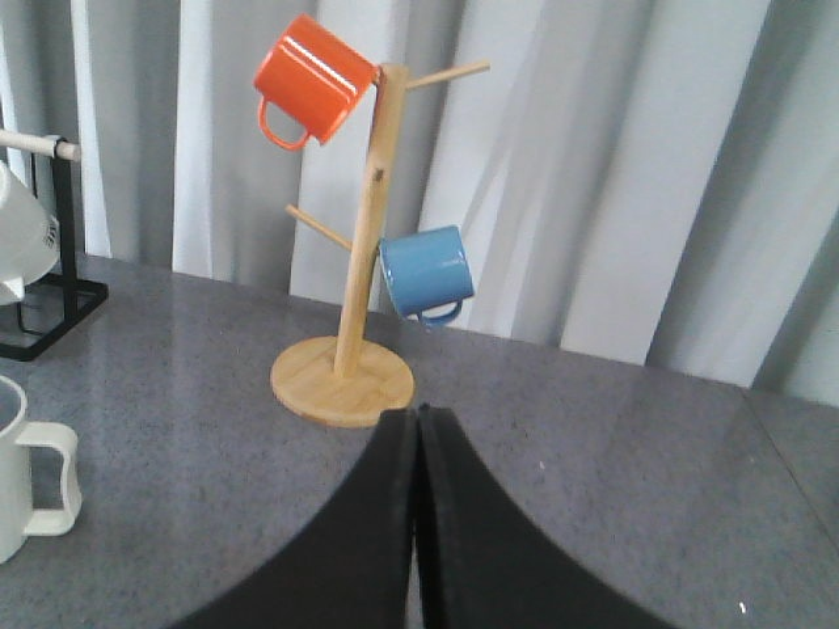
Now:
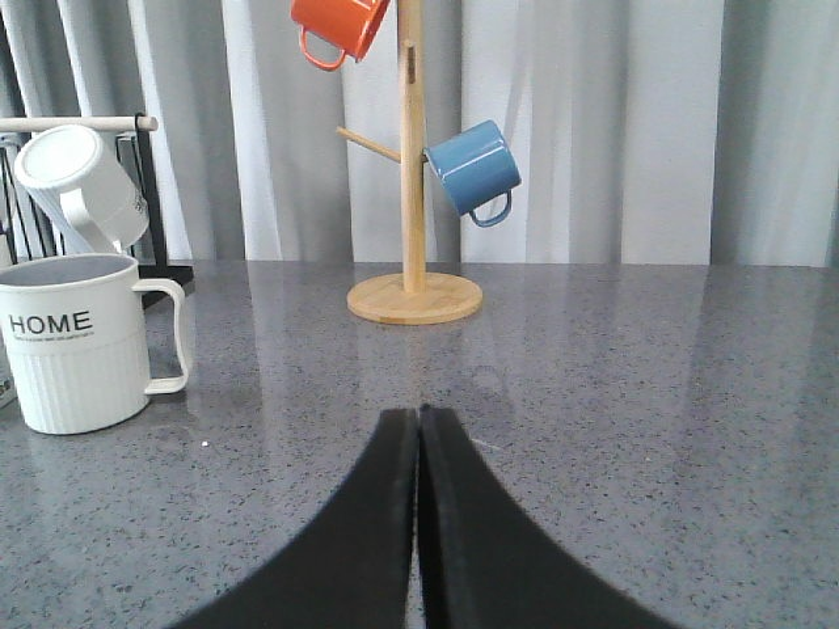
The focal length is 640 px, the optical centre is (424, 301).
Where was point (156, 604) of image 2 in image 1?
out of view
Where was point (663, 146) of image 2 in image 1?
[626, 250]
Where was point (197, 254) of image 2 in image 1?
[117, 254]
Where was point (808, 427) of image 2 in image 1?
out of view
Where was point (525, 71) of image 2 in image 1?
[501, 147]
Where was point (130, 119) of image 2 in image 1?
[49, 144]
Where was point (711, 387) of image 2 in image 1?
[614, 586]
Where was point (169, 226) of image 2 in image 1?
[89, 220]
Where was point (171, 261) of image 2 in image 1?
[87, 256]
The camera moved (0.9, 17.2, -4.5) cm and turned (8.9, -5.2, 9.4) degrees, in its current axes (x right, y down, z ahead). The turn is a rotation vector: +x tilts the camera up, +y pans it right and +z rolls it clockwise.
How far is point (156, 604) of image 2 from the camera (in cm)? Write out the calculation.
Match in image 1: out of view, so can't triangulate
Estimated depth ≈ 26.7 cm
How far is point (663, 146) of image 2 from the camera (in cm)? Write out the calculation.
Match in image 1: (626, 250)
Lens distortion: small
Without the rotation = (626, 250) rotated by (-8.9, 5.2, -9.4) degrees = (687, 311)
Shift in y = 311 - 146 = 165 px
Pixels from centre = 311 - 301 = 10 px
Depth = (focal length × move down - pixels from centre × move ahead) / shift = (640 × 17.2 - 10 × (-4.5)) / 165 = (11008 - (-45)) / 165 = 11053 / 165 = 67.0 cm
